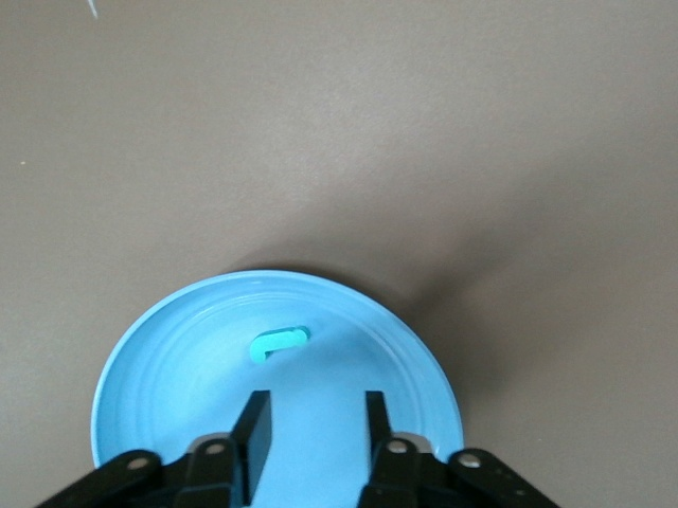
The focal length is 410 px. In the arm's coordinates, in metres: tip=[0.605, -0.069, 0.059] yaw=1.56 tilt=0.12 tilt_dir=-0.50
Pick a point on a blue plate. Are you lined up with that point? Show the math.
Blue plate: at (180, 376)
Going straight down, the gripper lands at: (329, 352)
Gap right in the image ≈ -0.084 m
Gap up in the image ≈ -0.015 m
Image right, in the arm's axes = (cos(yaw), sin(yaw)) = (cos(1.56), sin(1.56)) = (0.011, 1.000)
Image up, in the arm's axes = (-sin(yaw), cos(yaw)) = (-1.000, 0.011)
Move = gap right · image right + gap up · image up = -0.084 · (0.011, 1.000) + (-0.015) · (-1.000, 0.011) = (0.014, -0.084) m
New position = tip + move = (0.605, -0.069) + (0.014, -0.084) = (0.619, -0.153) m
Distance to move = √(0.014² + (-0.084)²) = 0.085 m
Lined up (within 0.02 m)? 0.085 ≥ 0.02, so no
